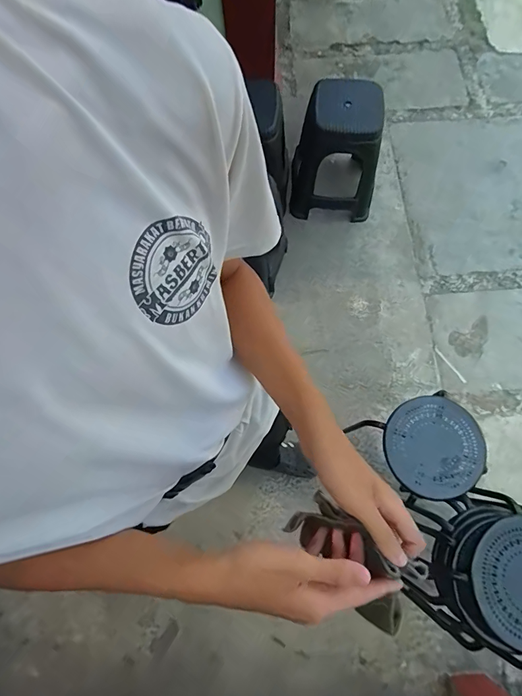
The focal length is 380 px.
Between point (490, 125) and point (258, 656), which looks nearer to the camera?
point (258, 656)

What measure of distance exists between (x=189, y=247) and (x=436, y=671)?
166.6 centimetres

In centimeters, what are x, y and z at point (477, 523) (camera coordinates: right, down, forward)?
(54.6, 44.3, 96.1)

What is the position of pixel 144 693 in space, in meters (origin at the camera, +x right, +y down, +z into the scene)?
(-0.379, 1.123, 1.242)

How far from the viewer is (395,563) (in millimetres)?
339

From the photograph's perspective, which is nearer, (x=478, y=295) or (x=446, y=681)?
(x=446, y=681)

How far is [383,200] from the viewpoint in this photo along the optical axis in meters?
1.88

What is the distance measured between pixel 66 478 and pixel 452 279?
2.09 m

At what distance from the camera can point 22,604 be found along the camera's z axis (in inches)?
52.92

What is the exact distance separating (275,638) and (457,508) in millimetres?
796

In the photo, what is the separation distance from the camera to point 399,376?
1.60 m

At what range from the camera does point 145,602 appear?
4.396ft

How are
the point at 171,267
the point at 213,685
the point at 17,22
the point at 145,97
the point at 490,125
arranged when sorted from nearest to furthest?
1. the point at 17,22
2. the point at 145,97
3. the point at 171,267
4. the point at 213,685
5. the point at 490,125

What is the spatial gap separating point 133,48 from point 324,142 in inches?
62.42

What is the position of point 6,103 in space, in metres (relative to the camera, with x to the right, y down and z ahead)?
(-0.108, -0.104, 0.162)

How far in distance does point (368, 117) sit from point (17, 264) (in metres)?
1.65

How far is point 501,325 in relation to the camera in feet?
6.00

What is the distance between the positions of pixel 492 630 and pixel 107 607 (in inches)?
46.71

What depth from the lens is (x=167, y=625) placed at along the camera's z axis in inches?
52.23

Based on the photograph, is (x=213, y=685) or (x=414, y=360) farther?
(x=414, y=360)

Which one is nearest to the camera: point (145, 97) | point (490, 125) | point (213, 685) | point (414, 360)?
point (145, 97)

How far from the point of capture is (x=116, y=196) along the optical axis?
205mm

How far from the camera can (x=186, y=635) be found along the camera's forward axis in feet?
4.33
